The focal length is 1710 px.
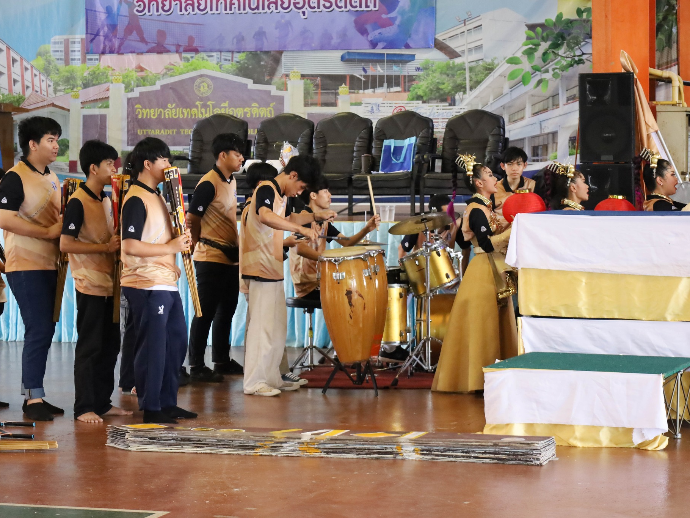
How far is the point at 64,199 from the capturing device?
912 centimetres

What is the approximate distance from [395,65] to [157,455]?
52.0 ft

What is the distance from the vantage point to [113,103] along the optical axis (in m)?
23.7

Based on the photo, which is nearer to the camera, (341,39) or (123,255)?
(123,255)

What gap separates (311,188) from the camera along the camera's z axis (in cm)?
1072

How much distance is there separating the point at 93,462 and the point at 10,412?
248 cm

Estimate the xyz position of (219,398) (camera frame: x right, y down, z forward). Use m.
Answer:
(-0.75, 0.83, 10.24)

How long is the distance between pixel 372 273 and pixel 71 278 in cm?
605

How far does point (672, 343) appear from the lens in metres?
8.19

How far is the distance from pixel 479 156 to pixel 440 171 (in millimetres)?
510

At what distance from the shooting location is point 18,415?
9.18 meters

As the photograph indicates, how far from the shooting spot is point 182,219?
8.19m

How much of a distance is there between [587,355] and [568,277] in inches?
20.4

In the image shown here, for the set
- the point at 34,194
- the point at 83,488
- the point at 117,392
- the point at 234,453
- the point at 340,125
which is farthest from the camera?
the point at 340,125

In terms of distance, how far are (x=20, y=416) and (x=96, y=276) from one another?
0.90 metres

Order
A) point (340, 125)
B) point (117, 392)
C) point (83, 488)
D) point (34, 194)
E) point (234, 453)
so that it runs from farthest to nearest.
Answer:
point (340, 125)
point (117, 392)
point (34, 194)
point (234, 453)
point (83, 488)

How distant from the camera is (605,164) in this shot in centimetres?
1167

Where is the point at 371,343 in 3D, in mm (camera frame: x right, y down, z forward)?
(164, 517, 10527)

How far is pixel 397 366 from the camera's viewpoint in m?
12.7

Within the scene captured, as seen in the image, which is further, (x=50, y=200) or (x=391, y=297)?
(x=391, y=297)

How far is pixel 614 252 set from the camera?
8.36 m

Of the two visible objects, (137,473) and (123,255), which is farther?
(123,255)

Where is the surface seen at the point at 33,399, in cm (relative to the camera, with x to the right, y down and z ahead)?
(-164, 74, 900)
